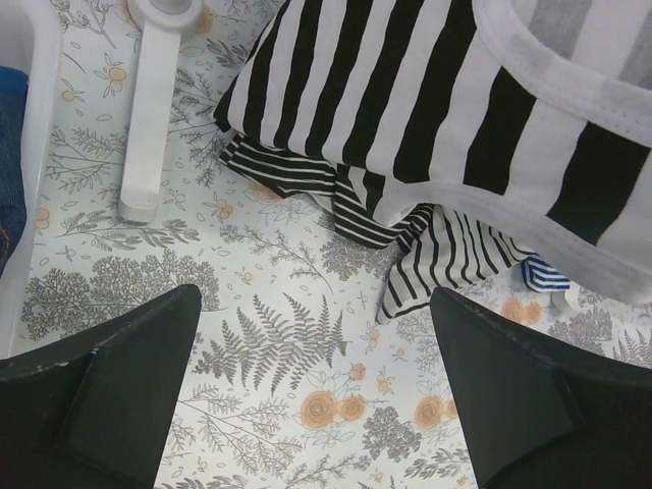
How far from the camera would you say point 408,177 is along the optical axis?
7.26 inches

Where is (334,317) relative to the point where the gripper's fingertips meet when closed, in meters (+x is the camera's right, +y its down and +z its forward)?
(0.019, 0.054, 0.269)

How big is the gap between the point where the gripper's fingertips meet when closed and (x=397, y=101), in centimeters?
10.3

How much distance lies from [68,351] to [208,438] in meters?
0.326

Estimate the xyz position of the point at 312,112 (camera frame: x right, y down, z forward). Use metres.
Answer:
(-0.004, -0.082, 0.241)

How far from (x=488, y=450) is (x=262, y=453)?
339 mm

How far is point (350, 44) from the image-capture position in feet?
0.719

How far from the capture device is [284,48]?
0.258 metres

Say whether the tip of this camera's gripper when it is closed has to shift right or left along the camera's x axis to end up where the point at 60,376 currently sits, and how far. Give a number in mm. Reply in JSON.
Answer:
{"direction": "left", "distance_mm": 45}

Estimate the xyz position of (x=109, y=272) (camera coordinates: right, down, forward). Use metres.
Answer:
(-0.174, 0.020, 0.332)

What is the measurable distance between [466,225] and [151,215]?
12.05 inches

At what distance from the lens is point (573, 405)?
0.068 metres

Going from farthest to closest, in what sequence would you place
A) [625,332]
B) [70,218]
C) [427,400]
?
[625,332] → [427,400] → [70,218]

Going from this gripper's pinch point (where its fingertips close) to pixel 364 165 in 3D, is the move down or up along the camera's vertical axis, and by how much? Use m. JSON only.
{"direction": "up", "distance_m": 0.060}

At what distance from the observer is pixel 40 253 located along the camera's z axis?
31.2 centimetres

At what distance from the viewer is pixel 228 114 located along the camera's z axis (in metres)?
0.305

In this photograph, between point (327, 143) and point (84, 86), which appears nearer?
point (327, 143)

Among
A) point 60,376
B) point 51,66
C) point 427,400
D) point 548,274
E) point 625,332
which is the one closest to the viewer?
point 60,376

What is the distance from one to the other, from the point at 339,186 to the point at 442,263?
0.466 ft

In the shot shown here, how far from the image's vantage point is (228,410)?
0.375 meters

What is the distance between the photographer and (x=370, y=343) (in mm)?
437

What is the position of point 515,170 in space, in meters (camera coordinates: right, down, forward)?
(0.068, -0.027, 0.137)

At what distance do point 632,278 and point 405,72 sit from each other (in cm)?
12.6

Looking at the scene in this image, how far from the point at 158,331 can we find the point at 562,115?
0.139m

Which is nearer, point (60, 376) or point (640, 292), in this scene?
point (60, 376)

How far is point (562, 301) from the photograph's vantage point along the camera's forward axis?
1.785 ft

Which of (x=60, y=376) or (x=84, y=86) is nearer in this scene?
(x=60, y=376)
